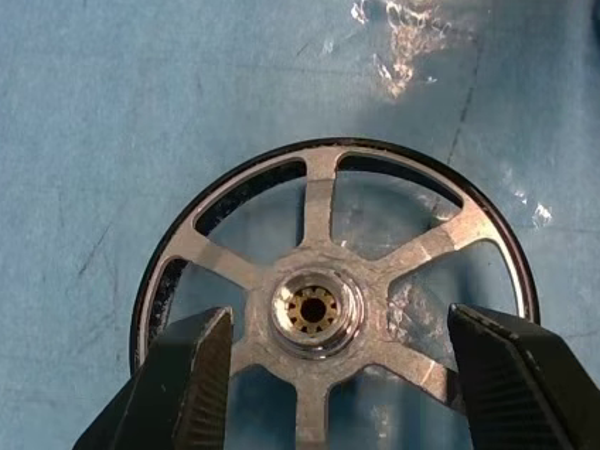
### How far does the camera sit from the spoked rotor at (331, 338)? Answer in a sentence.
The estimated depth of the spoked rotor at (331, 338) from the camera is 0.114 m.

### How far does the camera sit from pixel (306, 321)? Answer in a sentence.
The estimated depth of pixel (306, 321) from the camera is 0.112 m.

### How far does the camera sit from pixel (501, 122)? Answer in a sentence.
The estimated depth of pixel (501, 122) from the camera is 0.162 m.

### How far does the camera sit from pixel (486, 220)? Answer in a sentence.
The estimated depth of pixel (486, 220) from the camera is 0.131 m.

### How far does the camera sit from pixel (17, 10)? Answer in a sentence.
The estimated depth of pixel (17, 10) from the camera is 0.180 m.

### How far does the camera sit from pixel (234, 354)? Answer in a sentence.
The estimated depth of pixel (234, 354) from the camera is 0.115 m.

